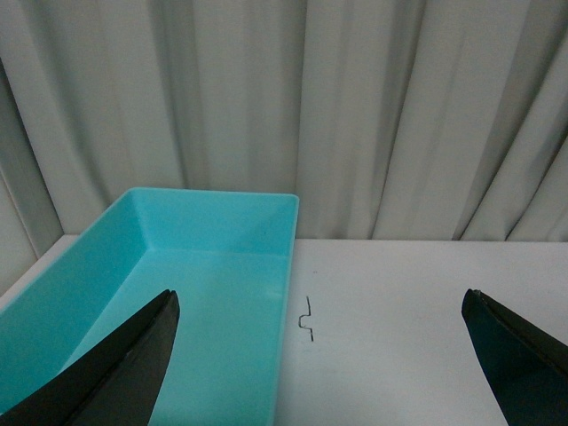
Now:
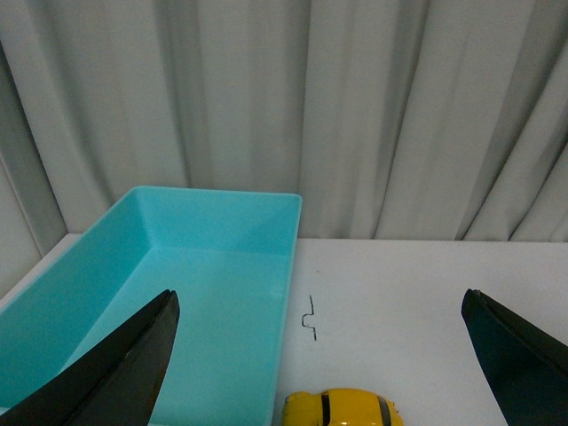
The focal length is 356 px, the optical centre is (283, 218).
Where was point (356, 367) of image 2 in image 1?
[354, 368]
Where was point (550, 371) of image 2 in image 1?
on the gripper
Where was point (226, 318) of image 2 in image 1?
[224, 319]
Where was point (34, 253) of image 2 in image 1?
[29, 254]
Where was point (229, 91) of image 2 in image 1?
[225, 92]
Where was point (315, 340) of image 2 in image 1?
[312, 341]
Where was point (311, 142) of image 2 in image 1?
[308, 142]
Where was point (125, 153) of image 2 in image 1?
[122, 155]
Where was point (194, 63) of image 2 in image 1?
[190, 64]
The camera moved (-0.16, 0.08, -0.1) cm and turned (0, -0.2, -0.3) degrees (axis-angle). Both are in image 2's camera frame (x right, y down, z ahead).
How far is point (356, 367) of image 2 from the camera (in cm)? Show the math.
In image 1: (354, 368)
Lens distortion: small
Corrected for the turn = (354, 368) rotated by (0, 0.2, 0.3) degrees = (355, 368)
Parallax in x = 355 − 356 = -1 px, too small to triangulate
Estimated depth ≈ 38.3 cm
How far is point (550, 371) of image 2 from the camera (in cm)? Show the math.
In image 1: it moves with the camera, so can't triangulate
Estimated depth ≈ 7.2 cm
